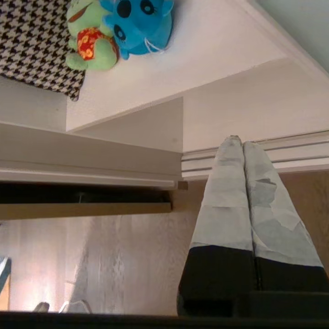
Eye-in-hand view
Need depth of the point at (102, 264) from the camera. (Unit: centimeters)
Looking through the camera, the point at (102, 264) is about 167.0cm away.
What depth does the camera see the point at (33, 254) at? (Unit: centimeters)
From the lens, the point at (33, 254) is about 235.3cm away.
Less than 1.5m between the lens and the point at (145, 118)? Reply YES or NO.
YES
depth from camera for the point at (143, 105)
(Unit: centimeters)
Seen from the camera, the point at (143, 105) lies at a depth of 61.6cm.
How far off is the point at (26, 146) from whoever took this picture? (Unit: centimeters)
The point at (26, 146) has a depth from the camera of 82.0cm.
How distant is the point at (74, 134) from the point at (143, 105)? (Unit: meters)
Straight-line distance, the point at (143, 105) to the point at (74, 134): 0.350m.
